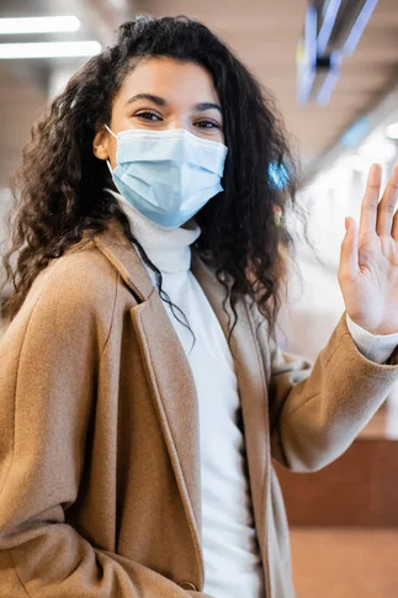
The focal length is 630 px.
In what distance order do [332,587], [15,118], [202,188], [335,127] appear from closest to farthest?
[202,188] → [332,587] → [15,118] → [335,127]

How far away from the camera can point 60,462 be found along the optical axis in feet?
2.93

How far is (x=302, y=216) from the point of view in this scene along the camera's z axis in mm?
1399

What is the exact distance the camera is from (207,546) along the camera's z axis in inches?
41.6

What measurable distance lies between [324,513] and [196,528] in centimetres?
241

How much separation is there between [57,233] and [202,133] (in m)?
0.31

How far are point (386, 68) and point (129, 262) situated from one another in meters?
7.76

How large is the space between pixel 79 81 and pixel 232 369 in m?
0.60

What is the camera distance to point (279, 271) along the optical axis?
55.2 inches

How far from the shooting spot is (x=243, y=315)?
4.12ft

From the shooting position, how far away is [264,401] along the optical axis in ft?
3.89

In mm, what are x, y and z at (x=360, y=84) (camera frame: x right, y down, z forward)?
(2206, -2928, 8644)

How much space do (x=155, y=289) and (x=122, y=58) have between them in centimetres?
41

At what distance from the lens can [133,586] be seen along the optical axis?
923mm

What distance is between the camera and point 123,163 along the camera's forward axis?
109 centimetres

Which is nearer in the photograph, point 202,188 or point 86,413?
point 86,413

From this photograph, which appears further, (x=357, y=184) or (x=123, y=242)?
(x=357, y=184)

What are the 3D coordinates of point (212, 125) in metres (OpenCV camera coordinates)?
(0.02, -0.31, 1.13)

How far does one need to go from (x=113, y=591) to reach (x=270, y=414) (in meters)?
0.50

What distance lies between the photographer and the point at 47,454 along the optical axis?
872 millimetres

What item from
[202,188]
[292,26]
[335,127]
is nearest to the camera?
[202,188]

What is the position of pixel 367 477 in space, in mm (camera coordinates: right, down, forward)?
(843, 893, 3120)

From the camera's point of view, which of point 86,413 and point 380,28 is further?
point 380,28
